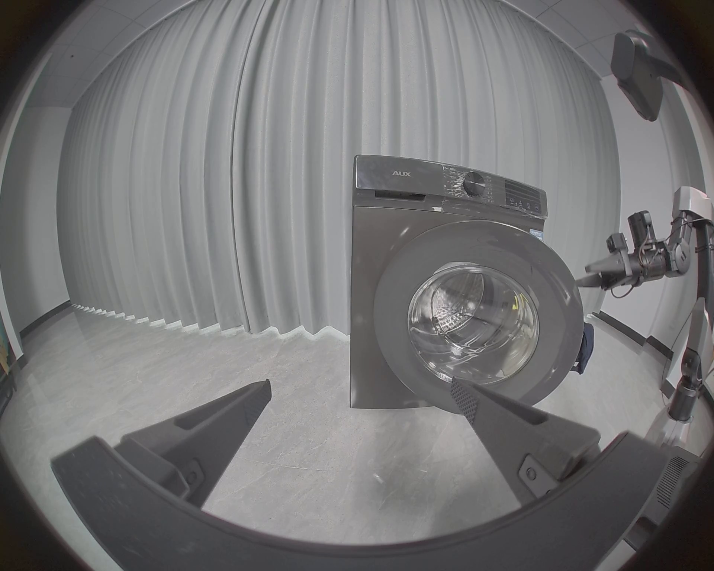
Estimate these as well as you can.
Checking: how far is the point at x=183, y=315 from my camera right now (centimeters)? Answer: About 106.4 cm.
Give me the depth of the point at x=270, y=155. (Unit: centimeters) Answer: About 81.8 cm.
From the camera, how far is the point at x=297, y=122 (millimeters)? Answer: About 767 mm.
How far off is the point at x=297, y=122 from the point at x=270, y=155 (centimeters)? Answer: About 21.7 cm.
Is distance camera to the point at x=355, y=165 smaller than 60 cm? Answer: Yes.
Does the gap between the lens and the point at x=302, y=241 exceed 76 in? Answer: No.
